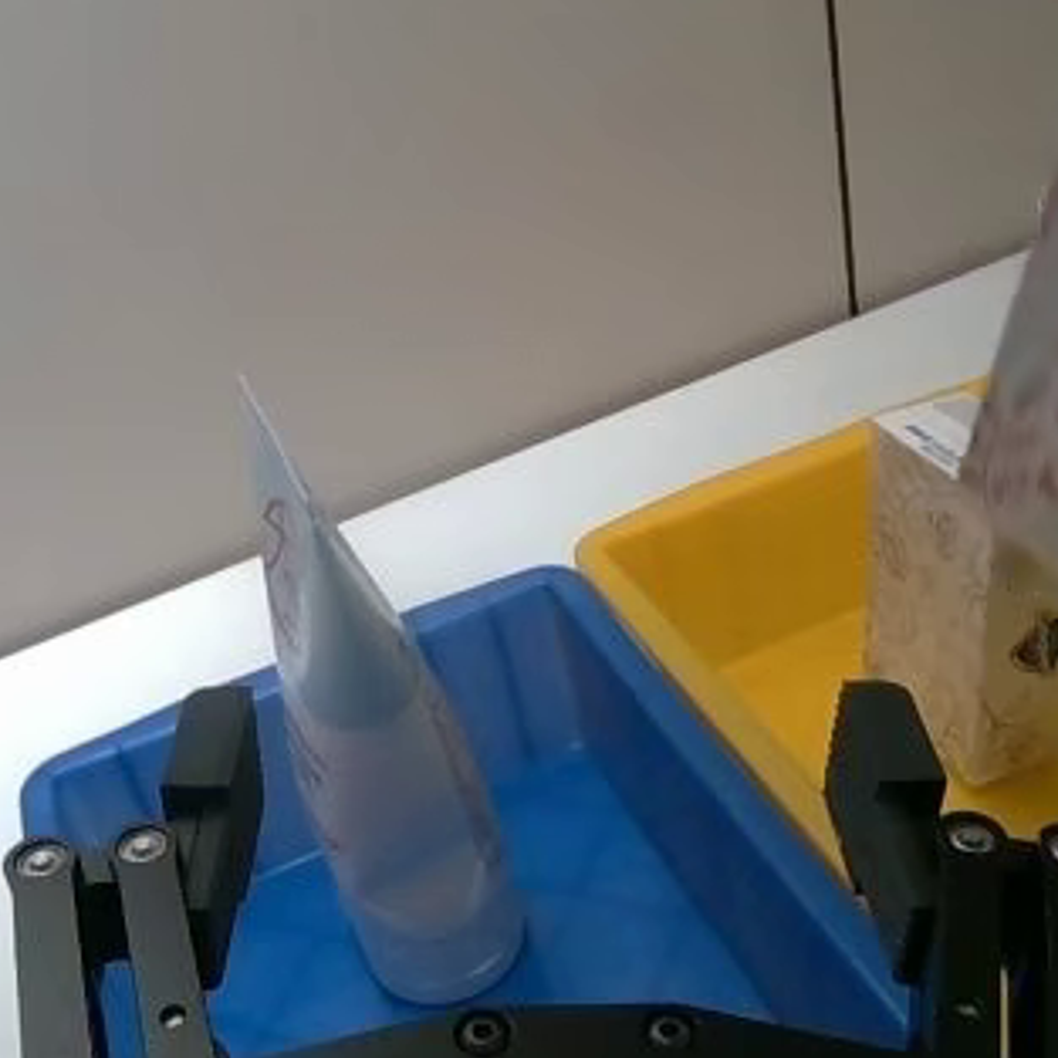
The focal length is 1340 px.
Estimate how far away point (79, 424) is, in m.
0.529
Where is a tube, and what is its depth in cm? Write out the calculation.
Pixel: (349, 772)
Endpoints: (289, 714), (425, 663)
Apparent size = √((425 - 289)² + (714 - 663)²) = 145 px
Real size ≈ 3.5 cm
Depth = focal length × real size / apparent size = 1340 × 3.5 / 145 = 32.3 cm
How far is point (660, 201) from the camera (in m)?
0.606
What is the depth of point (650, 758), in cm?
37.4
